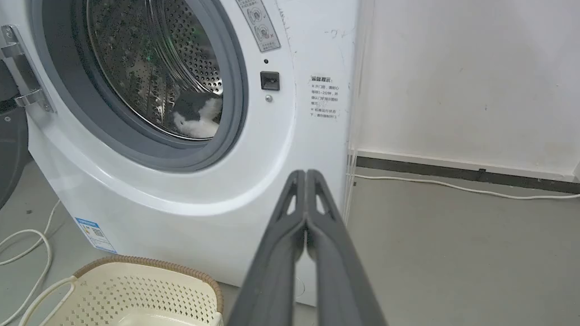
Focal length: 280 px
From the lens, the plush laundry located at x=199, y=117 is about 57 centimetres away.
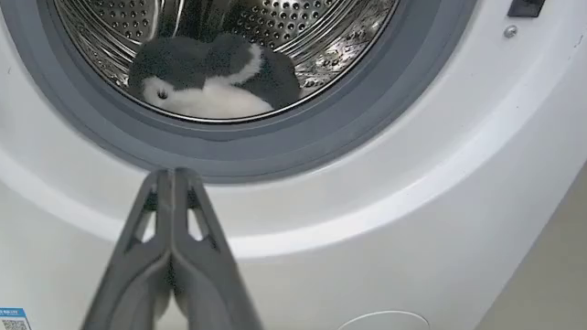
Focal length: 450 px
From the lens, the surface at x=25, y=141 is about 35 centimetres away.
